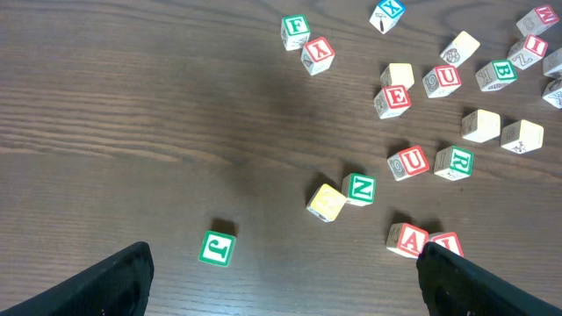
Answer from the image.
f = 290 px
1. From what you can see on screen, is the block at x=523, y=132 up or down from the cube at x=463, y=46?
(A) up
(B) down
(B) down
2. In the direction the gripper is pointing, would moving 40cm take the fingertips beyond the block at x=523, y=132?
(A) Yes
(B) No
(A) Yes
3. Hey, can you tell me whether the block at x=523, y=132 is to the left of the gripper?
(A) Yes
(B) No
(B) No
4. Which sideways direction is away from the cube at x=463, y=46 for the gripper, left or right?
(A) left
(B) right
(A) left
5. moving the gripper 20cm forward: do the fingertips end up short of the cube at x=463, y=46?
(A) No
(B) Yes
(B) Yes
